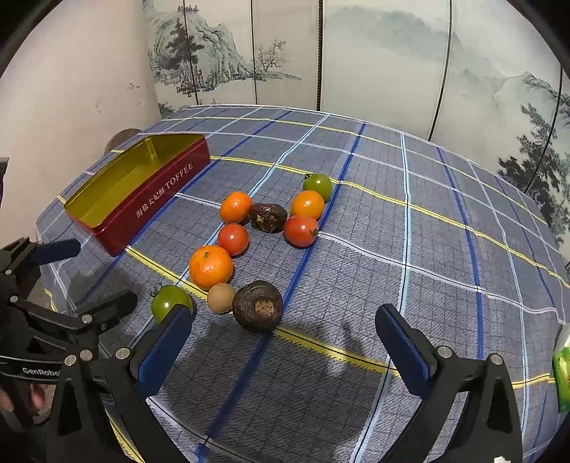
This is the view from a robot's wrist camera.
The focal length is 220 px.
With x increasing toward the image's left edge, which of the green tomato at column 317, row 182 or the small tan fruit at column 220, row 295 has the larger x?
the small tan fruit

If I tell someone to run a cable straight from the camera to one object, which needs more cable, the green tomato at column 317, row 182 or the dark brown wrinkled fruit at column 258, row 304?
the green tomato

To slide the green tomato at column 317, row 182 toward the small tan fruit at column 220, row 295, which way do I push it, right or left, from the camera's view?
left

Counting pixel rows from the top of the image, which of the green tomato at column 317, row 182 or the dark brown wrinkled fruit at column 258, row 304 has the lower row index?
the green tomato

